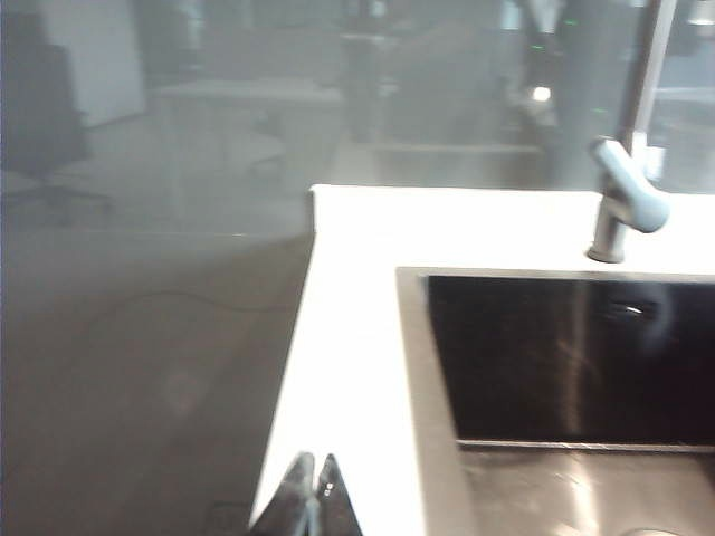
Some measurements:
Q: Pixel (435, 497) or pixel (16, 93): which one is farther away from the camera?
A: pixel (16, 93)
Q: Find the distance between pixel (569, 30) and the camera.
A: about 56 cm
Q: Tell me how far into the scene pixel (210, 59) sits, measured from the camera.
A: about 57 cm
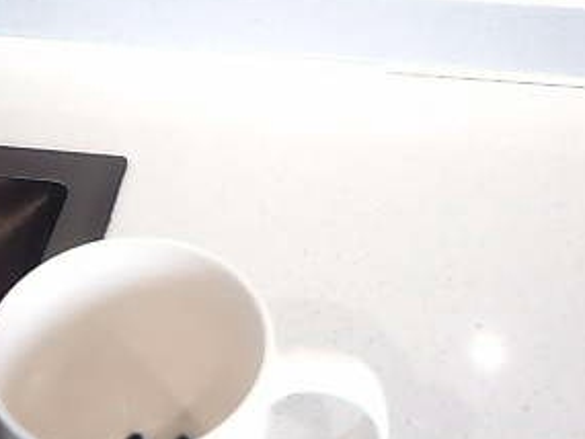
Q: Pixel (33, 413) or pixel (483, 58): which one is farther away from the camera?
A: pixel (483, 58)
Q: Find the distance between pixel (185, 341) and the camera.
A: about 32 cm
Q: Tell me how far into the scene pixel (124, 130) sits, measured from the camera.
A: about 50 cm
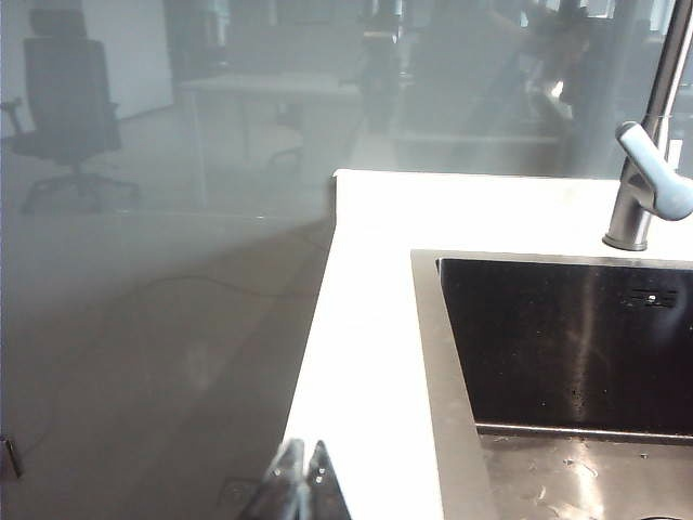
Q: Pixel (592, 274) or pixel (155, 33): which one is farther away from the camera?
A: pixel (155, 33)
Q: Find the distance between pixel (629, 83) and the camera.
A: about 57 cm
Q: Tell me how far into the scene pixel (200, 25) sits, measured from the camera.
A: about 57 cm
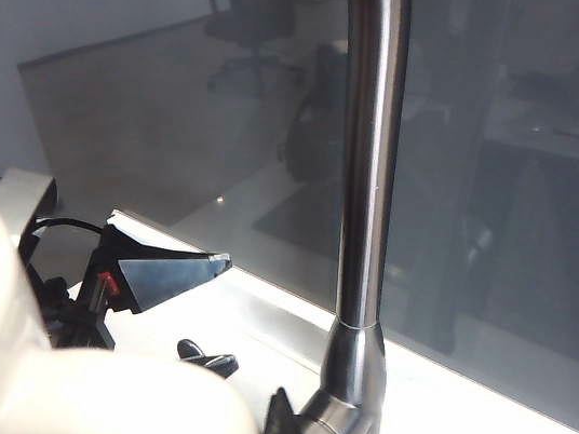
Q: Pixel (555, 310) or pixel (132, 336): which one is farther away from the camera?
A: pixel (132, 336)
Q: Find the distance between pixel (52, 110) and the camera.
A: about 51 cm
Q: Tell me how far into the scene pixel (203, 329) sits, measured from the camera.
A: about 47 cm
